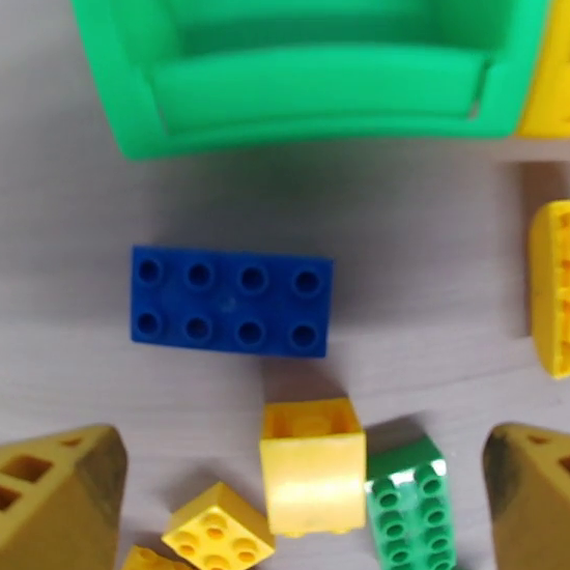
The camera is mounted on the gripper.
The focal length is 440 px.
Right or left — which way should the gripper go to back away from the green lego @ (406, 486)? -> Left.
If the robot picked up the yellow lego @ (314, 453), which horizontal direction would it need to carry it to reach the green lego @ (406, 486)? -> Right.
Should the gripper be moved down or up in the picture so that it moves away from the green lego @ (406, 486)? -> Up.
